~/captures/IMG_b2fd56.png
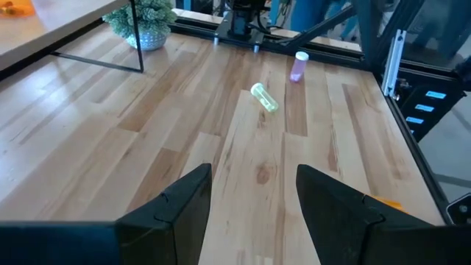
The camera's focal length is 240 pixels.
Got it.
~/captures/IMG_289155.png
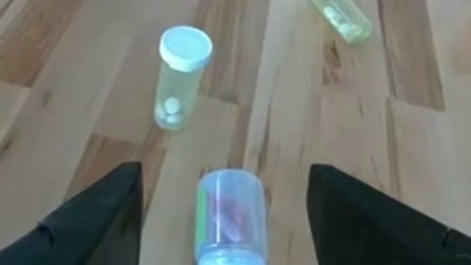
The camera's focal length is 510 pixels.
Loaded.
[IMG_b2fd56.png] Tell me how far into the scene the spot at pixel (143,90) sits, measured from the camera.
around 17.4 inches
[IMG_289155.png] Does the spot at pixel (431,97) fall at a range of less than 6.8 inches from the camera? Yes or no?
no
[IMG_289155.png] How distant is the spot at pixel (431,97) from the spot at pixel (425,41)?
around 2.4 inches
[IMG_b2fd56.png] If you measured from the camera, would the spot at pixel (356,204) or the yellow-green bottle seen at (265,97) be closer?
the spot at pixel (356,204)
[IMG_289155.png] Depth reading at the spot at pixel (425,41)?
around 16.0 inches
